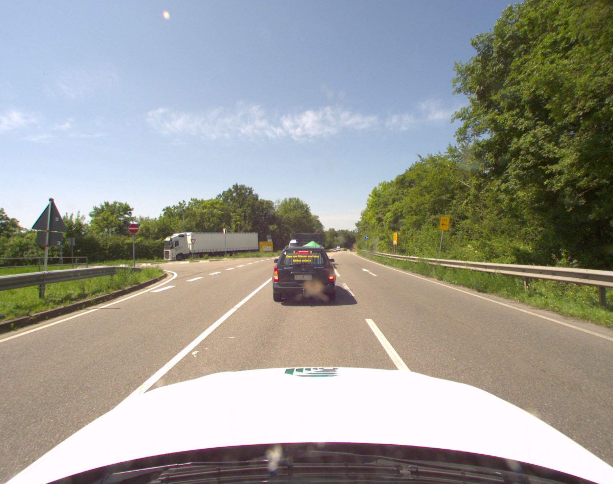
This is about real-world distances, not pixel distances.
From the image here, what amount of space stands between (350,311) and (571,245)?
33.1 feet

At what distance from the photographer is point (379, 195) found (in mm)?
54279

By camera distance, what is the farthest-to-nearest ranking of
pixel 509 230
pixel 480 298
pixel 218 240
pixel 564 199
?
pixel 218 240 → pixel 509 230 → pixel 564 199 → pixel 480 298

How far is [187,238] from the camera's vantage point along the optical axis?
46694 mm

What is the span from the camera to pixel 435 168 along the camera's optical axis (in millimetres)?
24016

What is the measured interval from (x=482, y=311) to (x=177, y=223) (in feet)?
180

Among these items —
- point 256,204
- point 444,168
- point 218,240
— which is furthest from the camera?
point 256,204

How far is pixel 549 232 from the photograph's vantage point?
1194cm

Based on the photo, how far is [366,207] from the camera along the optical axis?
217 ft

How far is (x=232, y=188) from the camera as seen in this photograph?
7364 centimetres

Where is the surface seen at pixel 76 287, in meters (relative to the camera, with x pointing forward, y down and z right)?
(10.05, 1.37, -7.03)

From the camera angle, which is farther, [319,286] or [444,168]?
[444,168]

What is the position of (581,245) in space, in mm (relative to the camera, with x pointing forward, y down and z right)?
(13559, 127, 11379)

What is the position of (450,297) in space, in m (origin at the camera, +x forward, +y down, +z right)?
(8.90, 1.49, 3.92)

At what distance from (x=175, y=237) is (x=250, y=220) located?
81.3ft

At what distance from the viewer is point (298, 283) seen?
8044 millimetres

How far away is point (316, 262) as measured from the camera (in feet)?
29.2

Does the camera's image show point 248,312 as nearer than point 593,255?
Yes

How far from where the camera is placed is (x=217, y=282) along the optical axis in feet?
42.8

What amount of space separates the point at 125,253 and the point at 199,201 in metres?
19.7

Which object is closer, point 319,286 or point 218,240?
point 319,286

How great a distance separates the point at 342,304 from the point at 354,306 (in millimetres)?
365

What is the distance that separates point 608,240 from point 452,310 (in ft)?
39.9
